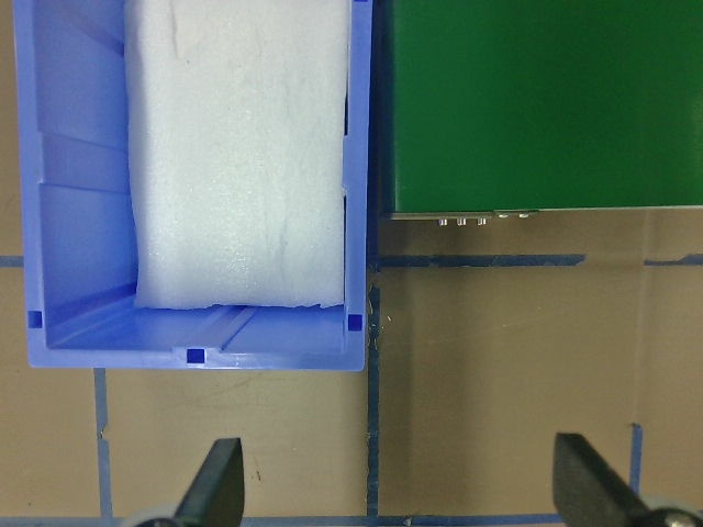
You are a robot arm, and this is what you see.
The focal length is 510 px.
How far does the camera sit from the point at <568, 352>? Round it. Looks like 45 centimetres.
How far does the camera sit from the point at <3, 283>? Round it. Looks like 44 centimetres.
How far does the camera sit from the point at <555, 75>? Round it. Looks like 36 centimetres.
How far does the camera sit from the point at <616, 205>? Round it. Looks like 37 centimetres.
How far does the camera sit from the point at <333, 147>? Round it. Looks like 40 centimetres.
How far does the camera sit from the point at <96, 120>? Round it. Looks like 36 centimetres.
